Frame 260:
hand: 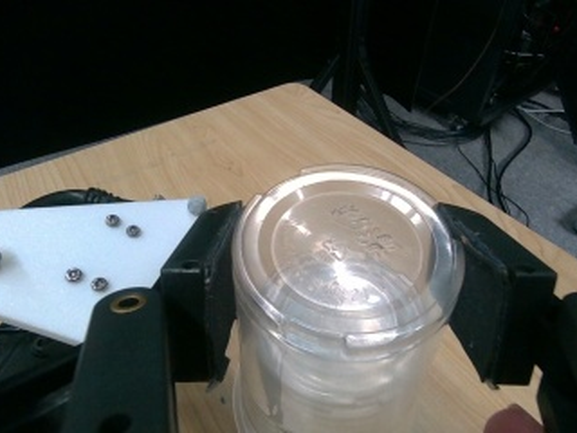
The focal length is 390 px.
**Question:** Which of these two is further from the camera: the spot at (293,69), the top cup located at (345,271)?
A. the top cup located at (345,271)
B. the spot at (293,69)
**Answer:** B

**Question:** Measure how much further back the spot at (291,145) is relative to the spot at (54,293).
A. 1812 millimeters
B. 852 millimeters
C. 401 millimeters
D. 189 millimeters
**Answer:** C

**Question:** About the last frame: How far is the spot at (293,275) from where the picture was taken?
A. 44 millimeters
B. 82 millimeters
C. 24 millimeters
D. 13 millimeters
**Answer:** B

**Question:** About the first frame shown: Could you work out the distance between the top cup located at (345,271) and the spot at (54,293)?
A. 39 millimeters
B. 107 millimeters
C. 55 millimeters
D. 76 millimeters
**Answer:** D

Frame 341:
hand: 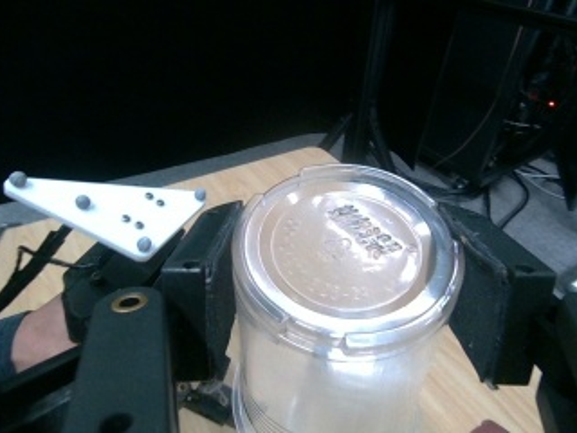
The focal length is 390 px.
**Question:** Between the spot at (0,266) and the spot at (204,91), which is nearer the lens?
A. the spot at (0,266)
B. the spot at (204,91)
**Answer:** A

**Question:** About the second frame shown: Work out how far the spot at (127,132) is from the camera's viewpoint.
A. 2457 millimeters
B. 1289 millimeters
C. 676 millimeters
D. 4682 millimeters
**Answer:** B

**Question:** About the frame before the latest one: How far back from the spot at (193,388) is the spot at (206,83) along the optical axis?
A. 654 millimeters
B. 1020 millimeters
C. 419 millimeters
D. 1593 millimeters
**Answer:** B

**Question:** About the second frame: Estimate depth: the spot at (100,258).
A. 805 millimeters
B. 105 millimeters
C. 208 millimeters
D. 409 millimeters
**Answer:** C

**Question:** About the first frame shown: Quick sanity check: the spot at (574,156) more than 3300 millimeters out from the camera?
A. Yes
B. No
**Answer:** B

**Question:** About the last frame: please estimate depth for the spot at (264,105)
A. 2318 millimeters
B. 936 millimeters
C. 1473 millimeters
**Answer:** C

